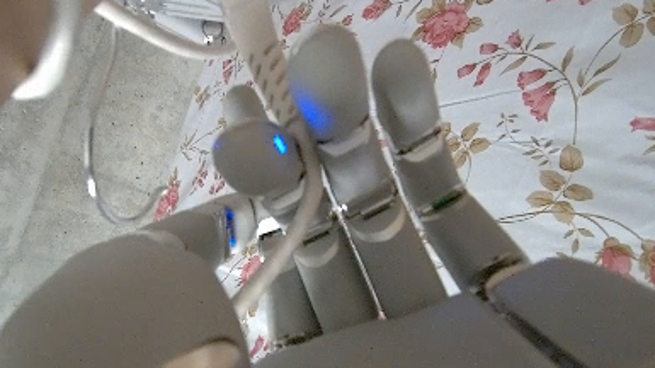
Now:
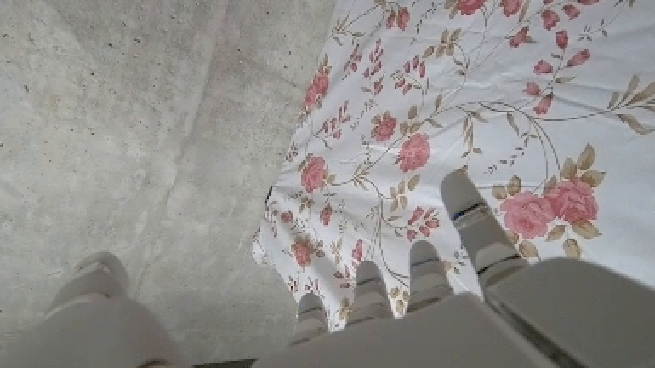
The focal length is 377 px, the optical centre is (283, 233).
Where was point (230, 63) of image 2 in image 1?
[69, 174]
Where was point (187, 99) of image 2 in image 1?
[13, 213]
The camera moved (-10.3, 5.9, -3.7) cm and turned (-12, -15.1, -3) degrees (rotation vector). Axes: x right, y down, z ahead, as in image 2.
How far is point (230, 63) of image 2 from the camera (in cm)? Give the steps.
Same point in image 1: (69, 174)
Lens distortion: small, but non-square pixels can throw off triangulation
Depth by eye: about 90.9 cm
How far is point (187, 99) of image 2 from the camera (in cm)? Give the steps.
Same point in image 1: (13, 213)
Lens distortion: small, but non-square pixels can throw off triangulation
Depth by eye: about 90.7 cm
